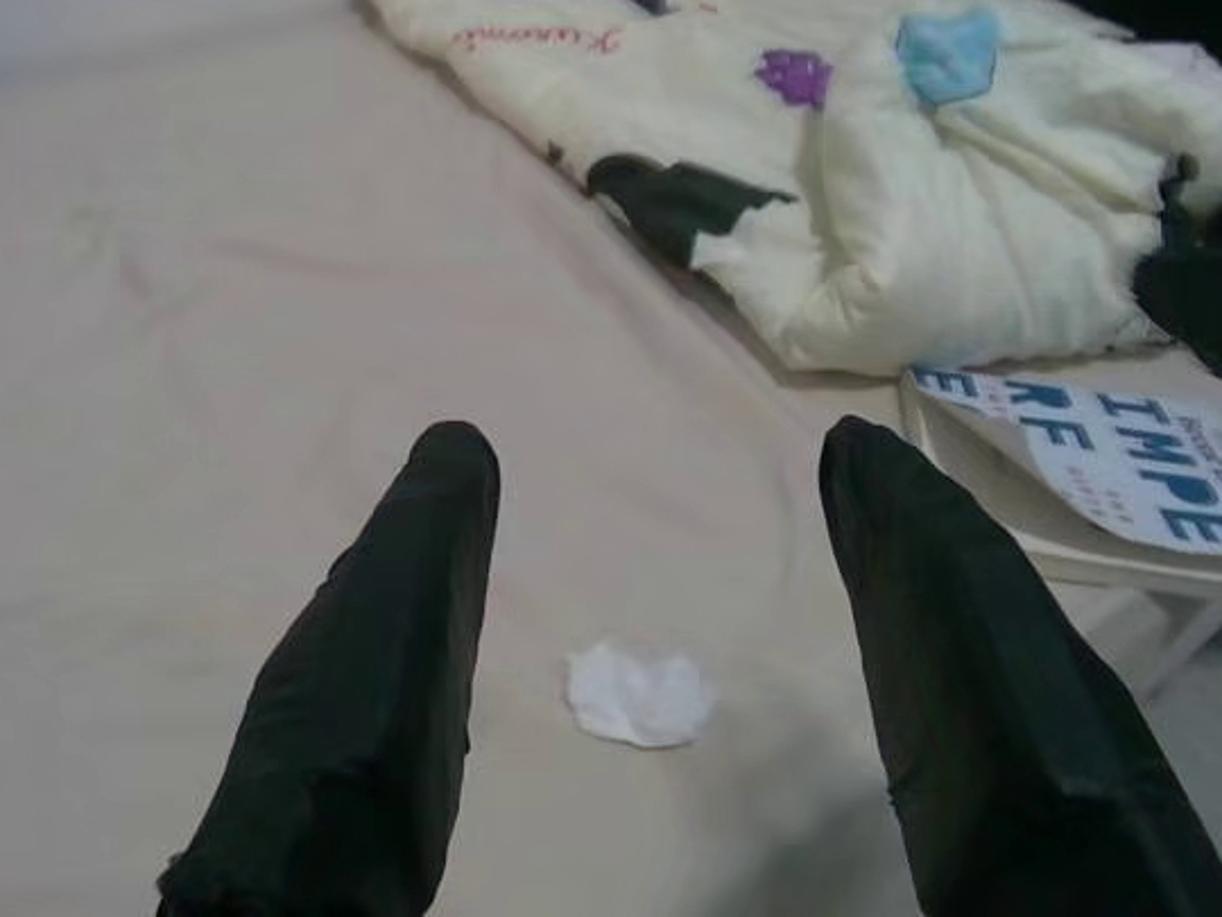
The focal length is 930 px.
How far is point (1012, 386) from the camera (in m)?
0.61
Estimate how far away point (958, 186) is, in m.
0.61
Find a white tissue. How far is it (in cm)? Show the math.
Pixel: (637, 691)
Endpoints: (567, 685), (714, 708)
Span in the image = sqrt((714 - 567)^2 + (708 - 685)^2) = 149 px
Actual span: about 7.4 cm
Depth = focal length * actual span / span in the image = 930 * 7.4 / 149 = 46.2 cm
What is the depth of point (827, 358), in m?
0.59
